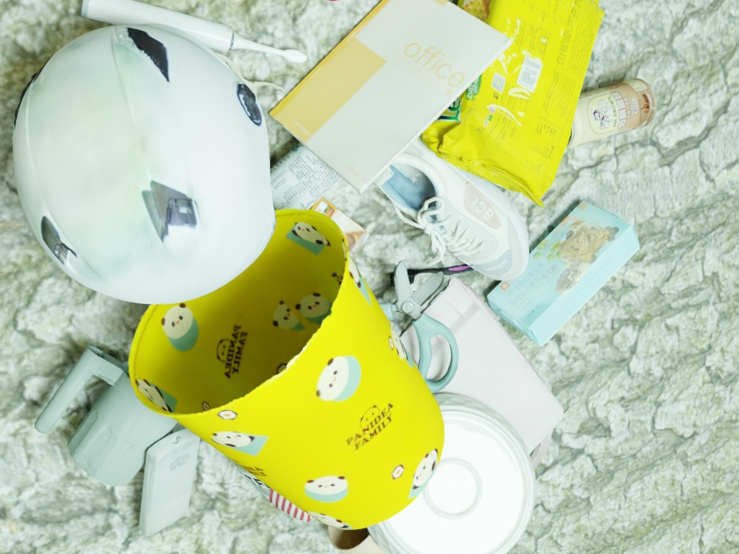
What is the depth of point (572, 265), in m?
0.854
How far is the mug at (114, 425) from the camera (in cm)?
76.1
